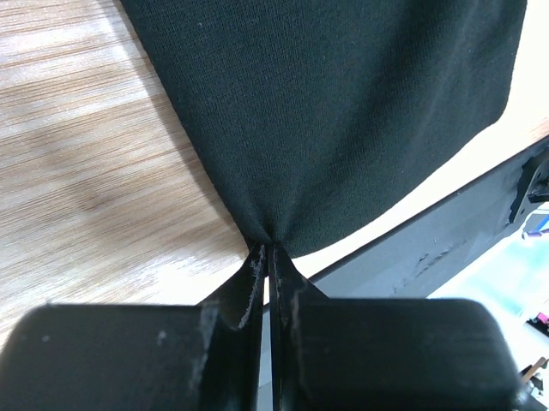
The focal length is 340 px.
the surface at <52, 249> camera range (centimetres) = 10
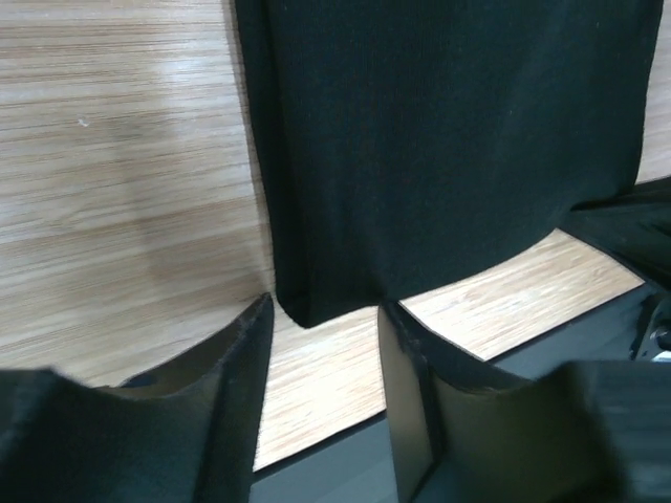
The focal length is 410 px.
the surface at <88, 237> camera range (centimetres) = 11
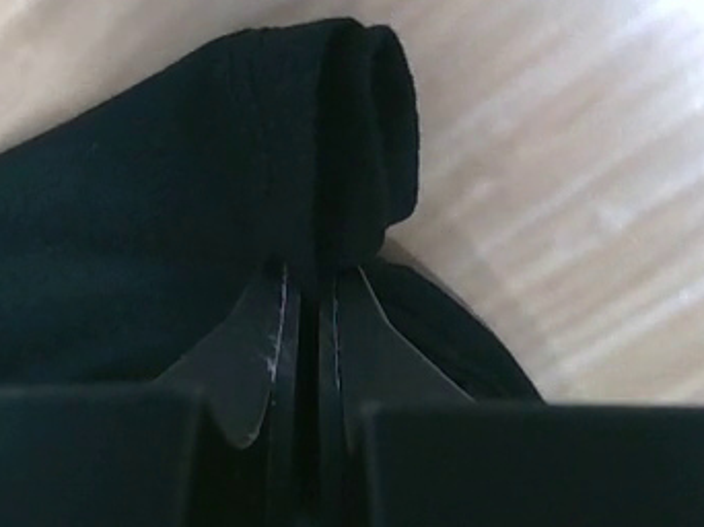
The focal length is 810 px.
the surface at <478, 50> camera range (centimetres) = 15
